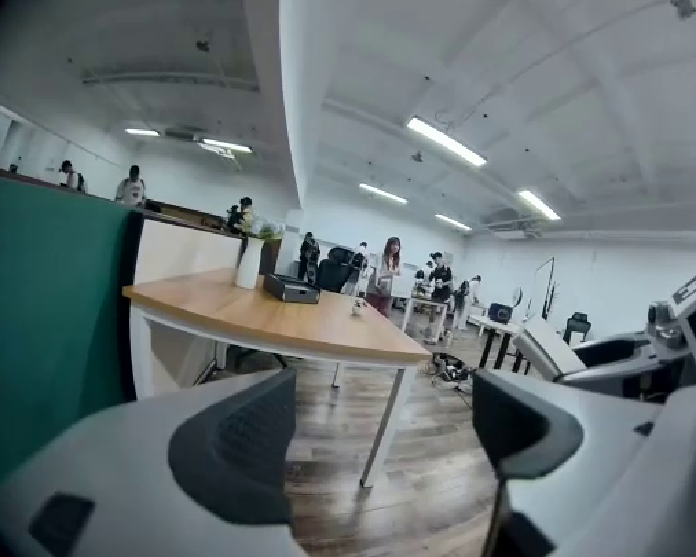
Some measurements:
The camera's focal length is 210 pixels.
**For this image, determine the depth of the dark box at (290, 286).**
0.94 m

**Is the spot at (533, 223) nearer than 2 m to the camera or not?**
No

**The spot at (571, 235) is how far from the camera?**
3.04 m

